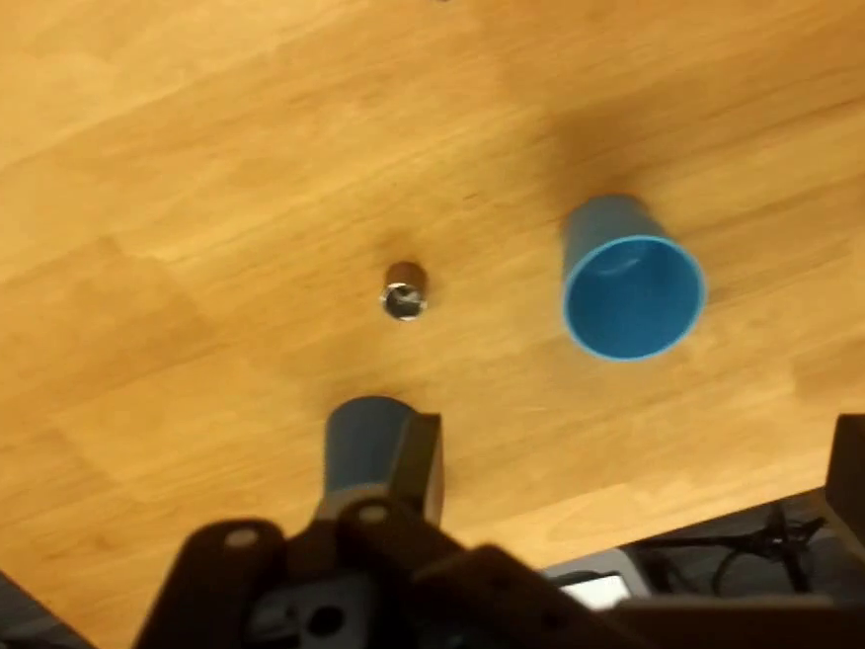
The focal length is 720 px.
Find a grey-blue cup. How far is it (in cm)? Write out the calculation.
Pixel: (634, 284)
Endpoints: (634, 198), (634, 360)
Span in the image = 360 − 198 = 162 px
Actual span ≈ 9.7 cm
Depth = focal length × actual span ÷ span in the image = 720 × 9.7 ÷ 162 = 43.1 cm
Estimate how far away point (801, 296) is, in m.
0.491
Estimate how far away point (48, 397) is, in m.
0.508
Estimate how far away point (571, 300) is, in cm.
41.8
